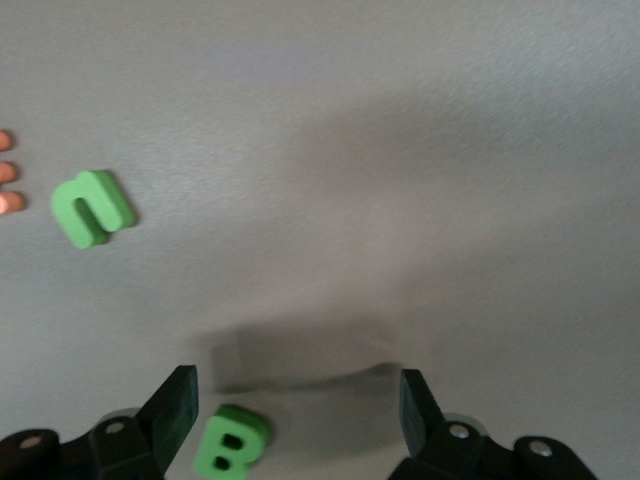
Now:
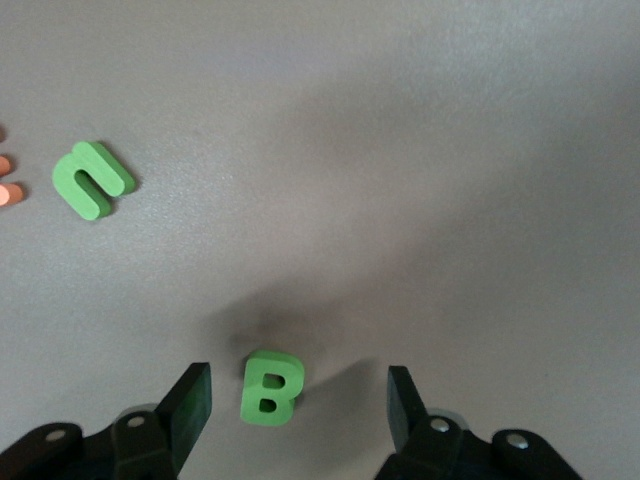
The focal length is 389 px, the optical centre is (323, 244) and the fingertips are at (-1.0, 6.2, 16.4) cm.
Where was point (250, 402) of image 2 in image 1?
[205, 457]
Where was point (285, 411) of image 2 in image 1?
[238, 473]
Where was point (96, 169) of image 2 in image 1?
[96, 201]
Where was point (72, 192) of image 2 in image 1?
[68, 217]
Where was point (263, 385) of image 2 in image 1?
[221, 444]
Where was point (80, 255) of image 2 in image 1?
[66, 279]
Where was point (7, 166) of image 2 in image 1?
[10, 174]
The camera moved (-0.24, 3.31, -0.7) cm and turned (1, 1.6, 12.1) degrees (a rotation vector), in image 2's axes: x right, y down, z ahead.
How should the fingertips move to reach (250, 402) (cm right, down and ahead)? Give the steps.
Same point in image 1: (205, 457)
Lens distortion: small
Corrected for the turn = (205, 457) rotated by (-1, -1.6, -12.1) degrees = (241, 489)
Disparity in y = 489 - 402 = 87 px
Pixels from centre = 489 - 244 = 245 px
Depth = (focal length · move down - pixels from centre · move ahead) / disparity = (389 · 3.31 - 245 · (-0.7)) / 87 = (1287.59 - (-171.5)) / 87 = 1459.09 / 87 = 16.8 cm
Right of the camera = (x - centre x) · depth / focal length = (250 - 323) · 16.8 / 389 = -3.2 cm
Down from the camera = (y - centre y) · depth / focal length = (402 - 244) · 16.8 / 389 = 6.8 cm
Offset = (right, down, depth) - fingertips = (-3.2, 6.8, 16.8) - (-1.0, 6.2, 16.4) = (-2.2, 0.6, 0.4) cm
Is that point where the fingertips would close? maybe
